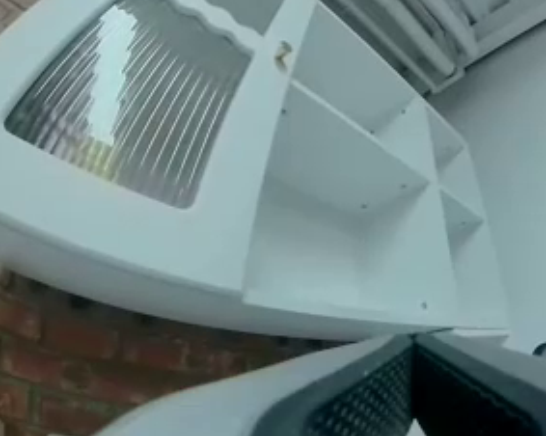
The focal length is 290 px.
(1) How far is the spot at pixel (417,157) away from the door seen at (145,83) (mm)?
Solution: 598 mm
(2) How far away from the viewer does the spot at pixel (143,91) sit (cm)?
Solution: 29.6 cm
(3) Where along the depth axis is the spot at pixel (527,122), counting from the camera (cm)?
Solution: 88.4 cm
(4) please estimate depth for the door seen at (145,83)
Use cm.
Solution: 29.9 cm
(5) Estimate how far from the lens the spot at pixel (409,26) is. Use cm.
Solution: 103.0 cm
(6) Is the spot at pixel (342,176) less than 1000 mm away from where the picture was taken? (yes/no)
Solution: yes
